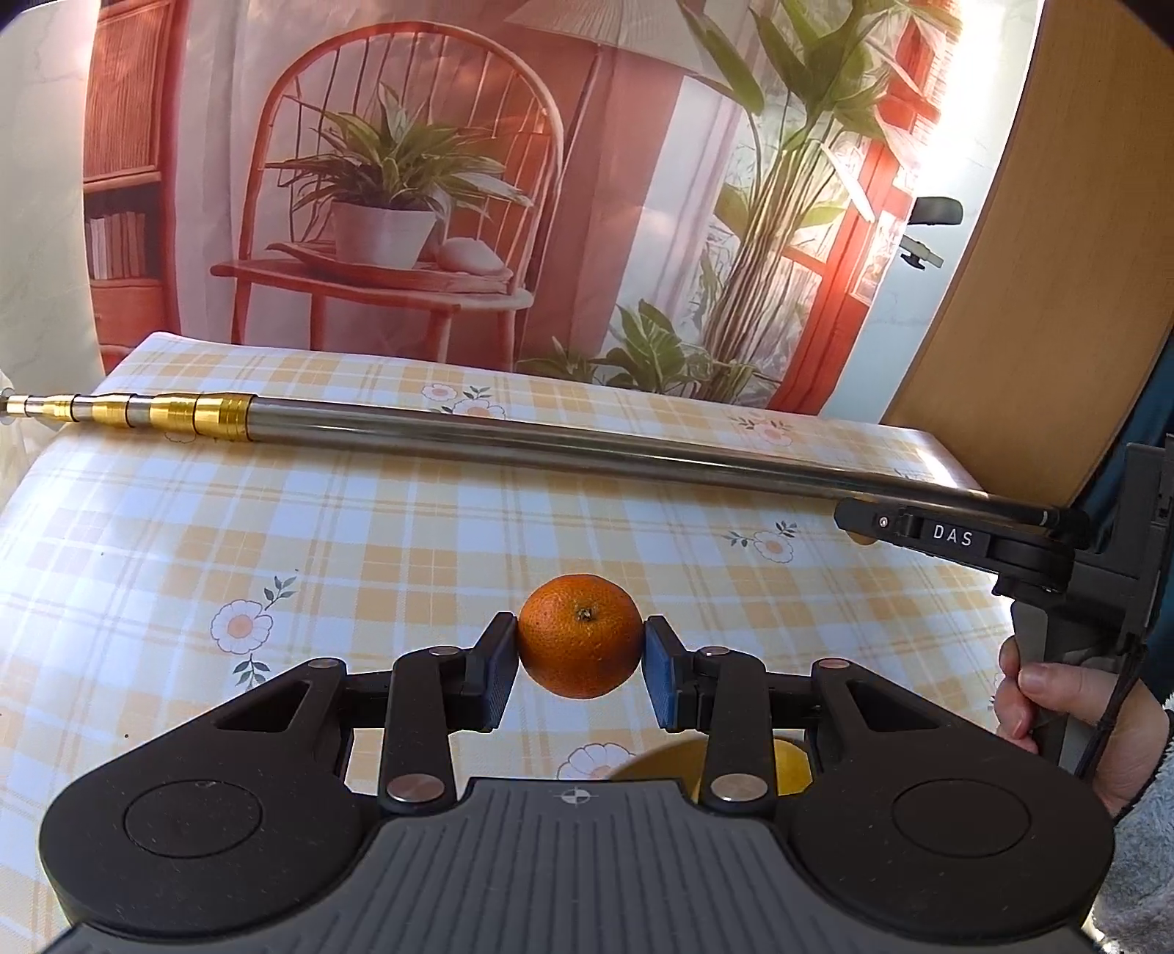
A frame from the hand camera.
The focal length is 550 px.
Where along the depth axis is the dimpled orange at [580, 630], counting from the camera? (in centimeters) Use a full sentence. The estimated depth of the dimpled orange at [580, 630] from the camera is 12.9cm.
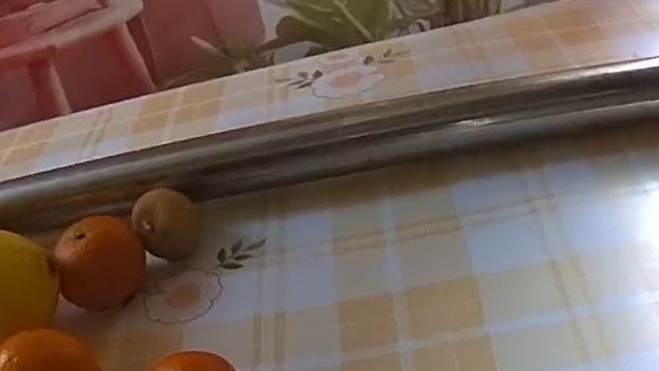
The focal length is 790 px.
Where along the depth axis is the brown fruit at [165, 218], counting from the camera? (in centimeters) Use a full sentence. The estimated depth of the brown fruit at [165, 218] from the camera is 30.8cm.
